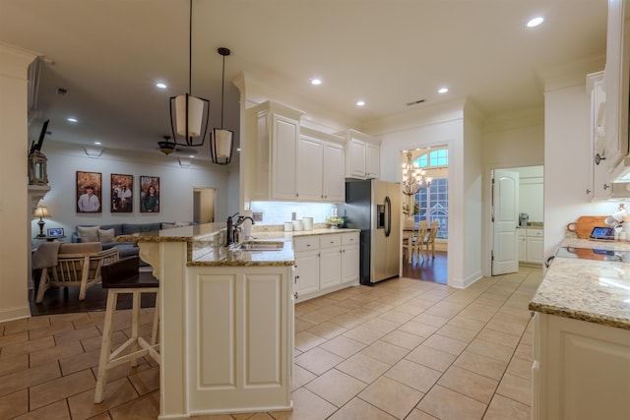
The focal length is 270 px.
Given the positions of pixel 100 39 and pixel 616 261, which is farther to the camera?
pixel 100 39

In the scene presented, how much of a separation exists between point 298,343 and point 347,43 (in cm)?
309

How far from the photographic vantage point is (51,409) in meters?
1.68

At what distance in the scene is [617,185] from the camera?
1.80 meters

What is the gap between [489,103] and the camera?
177 inches

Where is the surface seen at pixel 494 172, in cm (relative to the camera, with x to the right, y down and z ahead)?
(340, -71, 511)

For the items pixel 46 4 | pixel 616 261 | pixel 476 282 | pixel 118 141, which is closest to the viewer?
pixel 616 261

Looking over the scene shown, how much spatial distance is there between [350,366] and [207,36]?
337 centimetres

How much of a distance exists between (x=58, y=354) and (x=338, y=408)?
7.95 feet

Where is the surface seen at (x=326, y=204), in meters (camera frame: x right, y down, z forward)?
(0.20, -0.10, 4.77)

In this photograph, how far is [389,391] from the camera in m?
1.86

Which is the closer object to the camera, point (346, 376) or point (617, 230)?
point (346, 376)

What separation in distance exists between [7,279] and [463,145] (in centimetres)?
620

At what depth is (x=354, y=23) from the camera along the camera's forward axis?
2.57 m

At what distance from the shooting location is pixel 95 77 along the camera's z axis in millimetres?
3590

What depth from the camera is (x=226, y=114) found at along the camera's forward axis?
5.06 meters

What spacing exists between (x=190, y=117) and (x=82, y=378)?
211 cm

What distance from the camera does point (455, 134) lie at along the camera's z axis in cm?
438

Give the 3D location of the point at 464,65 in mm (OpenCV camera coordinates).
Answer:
(1841, -1786, 3336)

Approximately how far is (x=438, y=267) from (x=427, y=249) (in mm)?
874

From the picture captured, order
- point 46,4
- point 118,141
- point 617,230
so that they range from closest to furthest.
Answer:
point 46,4, point 617,230, point 118,141

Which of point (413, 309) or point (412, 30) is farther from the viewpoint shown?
point (413, 309)

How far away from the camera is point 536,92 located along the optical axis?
4.06m
